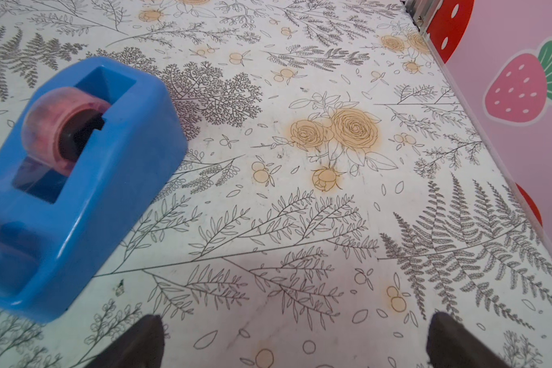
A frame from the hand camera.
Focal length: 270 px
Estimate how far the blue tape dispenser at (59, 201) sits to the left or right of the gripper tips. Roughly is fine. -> Left by 10 cm
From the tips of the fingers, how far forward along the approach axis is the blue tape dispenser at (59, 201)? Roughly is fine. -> ~4 cm
